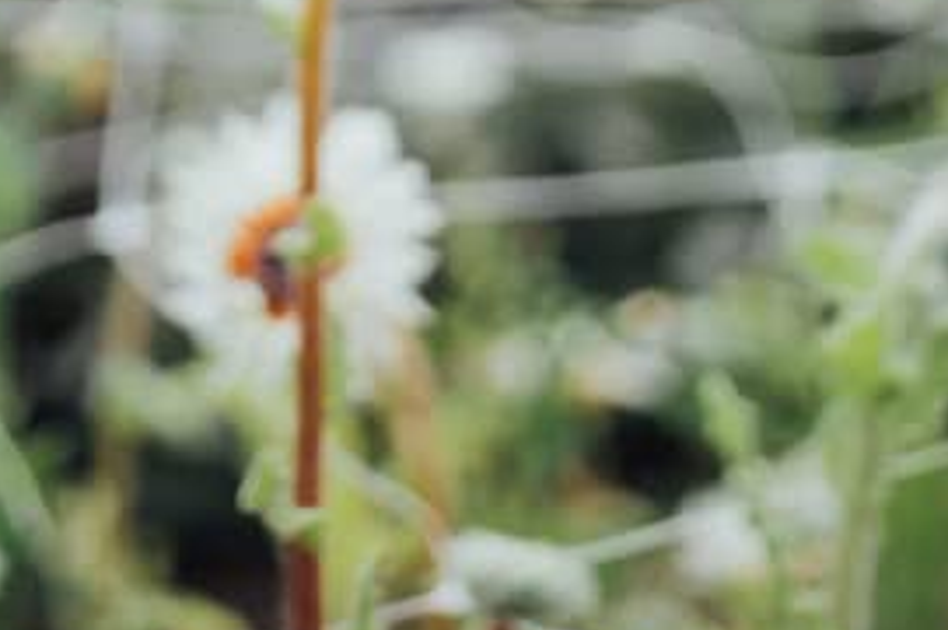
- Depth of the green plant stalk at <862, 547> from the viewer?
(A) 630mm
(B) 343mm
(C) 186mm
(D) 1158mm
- A
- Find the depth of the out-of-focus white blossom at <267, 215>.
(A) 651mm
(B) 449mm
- A
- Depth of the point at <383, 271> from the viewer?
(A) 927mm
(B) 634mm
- B
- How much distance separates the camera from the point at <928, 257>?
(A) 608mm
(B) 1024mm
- A
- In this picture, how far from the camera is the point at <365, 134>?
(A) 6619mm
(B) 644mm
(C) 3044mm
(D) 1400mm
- B
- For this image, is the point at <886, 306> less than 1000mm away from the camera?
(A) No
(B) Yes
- B
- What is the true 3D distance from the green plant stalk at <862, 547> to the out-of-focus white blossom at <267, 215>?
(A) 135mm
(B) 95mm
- A
